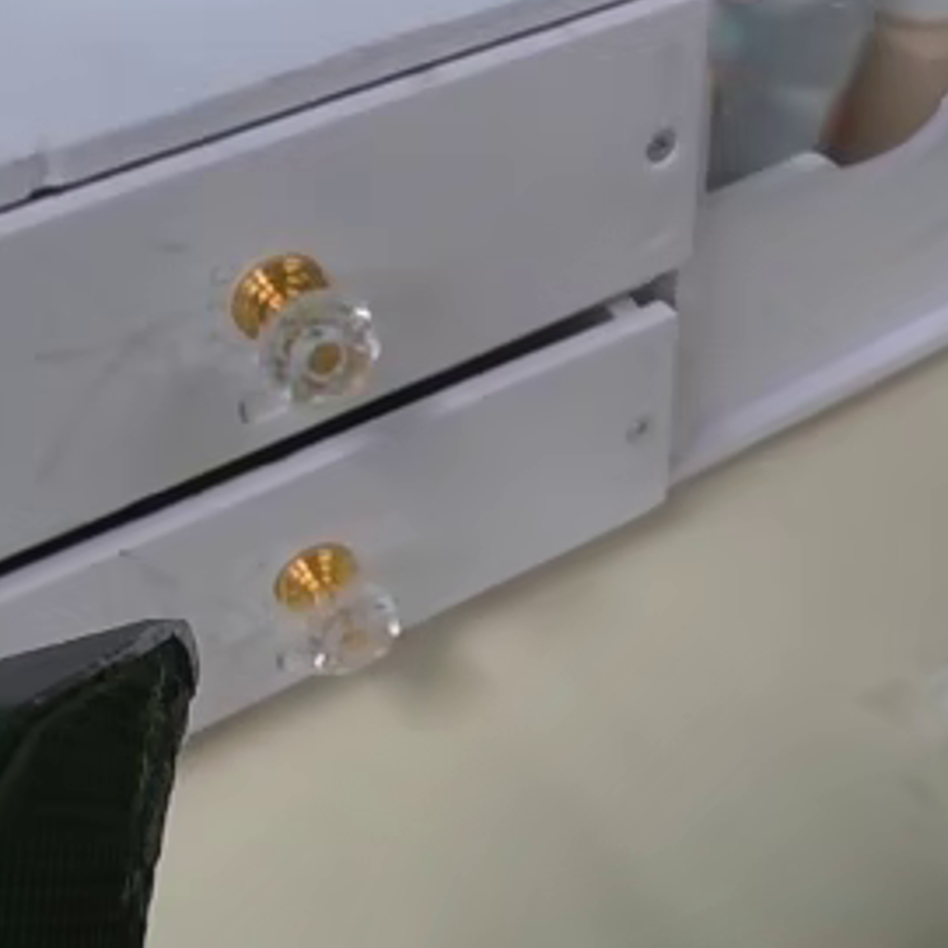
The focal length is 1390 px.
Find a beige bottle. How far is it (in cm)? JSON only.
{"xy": [946, 29], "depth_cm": 28.5}
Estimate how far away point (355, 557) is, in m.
0.241
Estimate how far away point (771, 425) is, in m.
0.296
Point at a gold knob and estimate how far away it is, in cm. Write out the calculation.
Position in the image: (278, 281)
Edges: (232, 318), (312, 262)
Span in the image = √((312 − 232)² + (318 − 262)²) = 98 px
True span ≈ 1.4 cm
Distance = focal length × true span / span in the image = 1390 × 1.4 / 98 = 19.9 cm
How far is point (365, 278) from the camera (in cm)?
20.7
